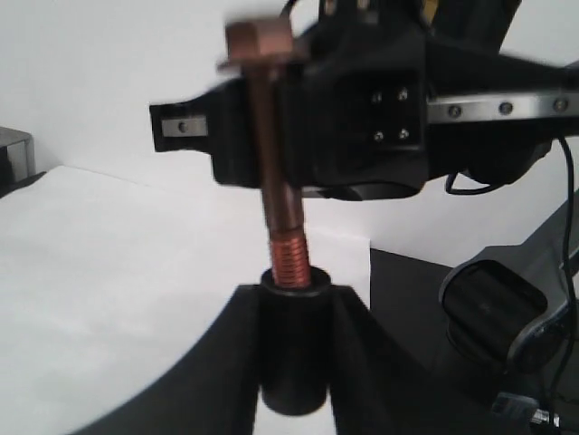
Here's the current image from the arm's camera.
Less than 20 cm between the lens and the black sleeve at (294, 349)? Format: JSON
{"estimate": true}
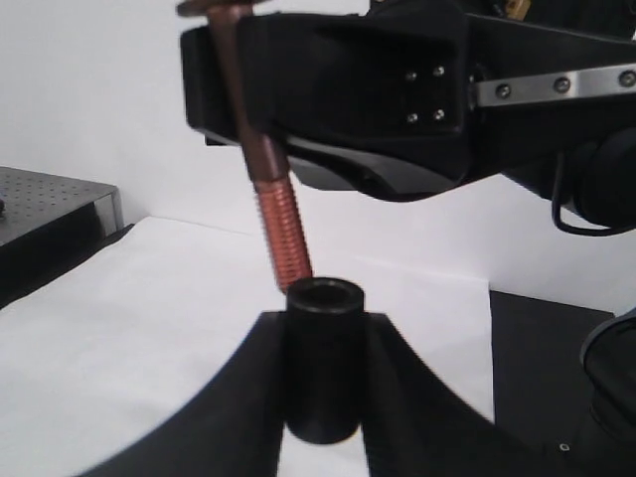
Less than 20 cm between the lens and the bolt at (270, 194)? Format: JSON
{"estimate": true}
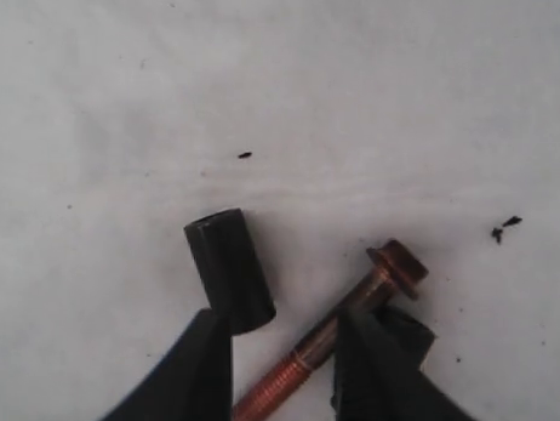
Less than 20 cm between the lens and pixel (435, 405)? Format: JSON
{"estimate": true}
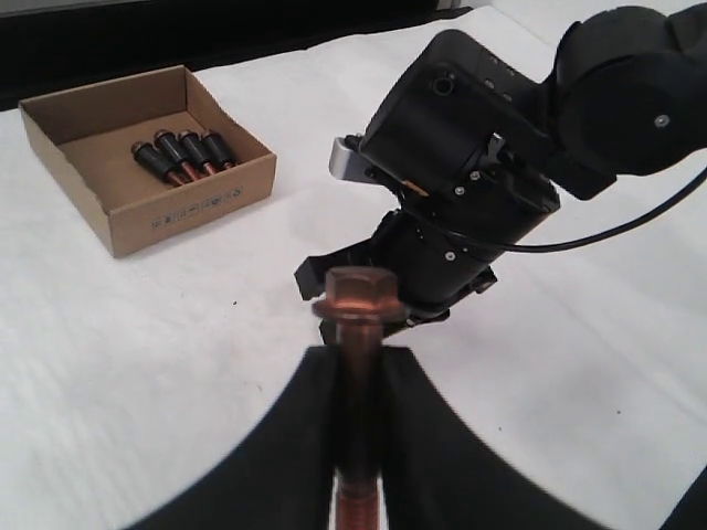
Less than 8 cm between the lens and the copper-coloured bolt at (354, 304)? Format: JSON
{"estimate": false}
